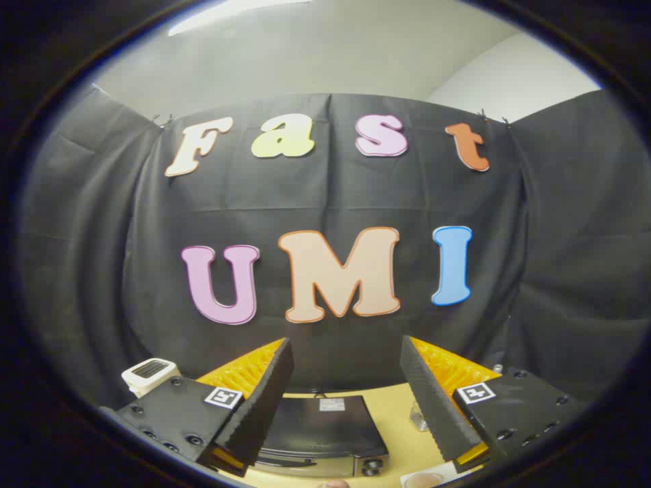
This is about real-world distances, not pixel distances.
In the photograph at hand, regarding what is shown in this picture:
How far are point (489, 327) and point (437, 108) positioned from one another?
110.1 centimetres

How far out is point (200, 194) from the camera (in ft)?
2.174

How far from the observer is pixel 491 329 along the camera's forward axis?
2.137ft

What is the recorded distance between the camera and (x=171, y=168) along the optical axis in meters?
0.681

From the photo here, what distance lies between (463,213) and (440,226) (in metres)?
0.121

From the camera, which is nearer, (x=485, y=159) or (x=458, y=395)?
(x=458, y=395)

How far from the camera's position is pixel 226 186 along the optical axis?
0.665m

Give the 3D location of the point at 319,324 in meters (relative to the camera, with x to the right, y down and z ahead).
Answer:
(-0.022, 0.275, 0.621)

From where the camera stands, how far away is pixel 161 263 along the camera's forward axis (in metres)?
0.636

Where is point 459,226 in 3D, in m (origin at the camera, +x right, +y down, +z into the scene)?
(0.455, -0.076, 0.661)

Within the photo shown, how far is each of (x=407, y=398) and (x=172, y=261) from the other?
93.3cm

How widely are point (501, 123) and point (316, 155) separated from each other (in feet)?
3.208

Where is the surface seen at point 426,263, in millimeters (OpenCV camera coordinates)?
(318, 71, 647)

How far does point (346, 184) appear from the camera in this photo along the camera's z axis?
0.664 m

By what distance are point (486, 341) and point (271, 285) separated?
868 mm

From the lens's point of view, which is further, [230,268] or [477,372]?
[230,268]

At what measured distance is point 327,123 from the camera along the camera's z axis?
0.688 meters

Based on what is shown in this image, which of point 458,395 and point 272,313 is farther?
point 272,313

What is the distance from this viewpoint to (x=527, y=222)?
626mm

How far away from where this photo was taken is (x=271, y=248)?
63.9 cm

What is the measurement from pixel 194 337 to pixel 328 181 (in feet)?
2.475
